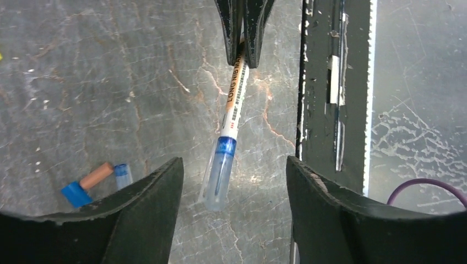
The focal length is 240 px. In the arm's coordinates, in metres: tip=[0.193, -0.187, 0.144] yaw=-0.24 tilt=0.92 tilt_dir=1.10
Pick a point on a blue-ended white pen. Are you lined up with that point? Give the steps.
Blue-ended white pen: pixel (221, 160)
Going straight down, the gripper lands at: (234, 162)
Gap right in the image ≈ -0.010 m
Gap up in the image ≈ 0.002 m
Image right, in the arm's axes = (cos(yaw), sin(yaw)) = (cos(-0.24), sin(-0.24)) = (0.971, -0.238)
Image up, in the arm's axes = (-sin(yaw), cos(yaw)) = (0.238, 0.971)
Move = gap right × image right + gap up × image up = -0.010 × (0.971, -0.238) + 0.002 × (0.238, 0.971) = (-0.009, 0.004) m
Goal = tip + move = (0.193, -0.187) + (-0.009, 0.004) = (0.184, -0.183) m
Length of the move = √((-0.009)² + 0.004²) = 0.010 m
Lined up (within 0.02 m)? 0.010 < 0.02, so yes
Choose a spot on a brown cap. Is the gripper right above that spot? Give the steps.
Brown cap: pixel (104, 170)
Going straight down, the gripper lands at: (234, 162)
Gap right in the image ≈ -0.101 m
Gap up in the image ≈ -0.020 m
Image right, in the arm's axes = (cos(yaw), sin(yaw)) = (cos(-0.24), sin(-0.24)) = (0.971, -0.238)
Image up, in the arm's axes = (-sin(yaw), cos(yaw)) = (0.238, 0.971)
Move = gap right × image right + gap up × image up = -0.101 × (0.971, -0.238) + (-0.020) × (0.238, 0.971) = (-0.103, 0.005) m
Goal = tip + move = (0.193, -0.187) + (-0.103, 0.005) = (0.090, -0.182) m
Length of the move = √((-0.103)² + 0.005²) = 0.103 m
Lined up (within 0.02 m)? 0.103 ≥ 0.02, so no
